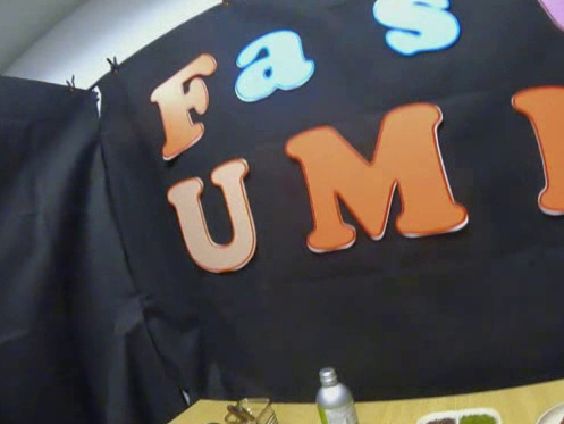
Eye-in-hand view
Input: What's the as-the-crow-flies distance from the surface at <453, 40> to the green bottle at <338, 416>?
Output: 93.0 cm
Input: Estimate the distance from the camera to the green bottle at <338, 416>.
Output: 50.2 cm
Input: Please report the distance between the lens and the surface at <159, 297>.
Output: 122.4 cm
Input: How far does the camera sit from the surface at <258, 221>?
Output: 97.7 cm
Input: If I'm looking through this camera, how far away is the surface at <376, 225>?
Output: 80.0 cm
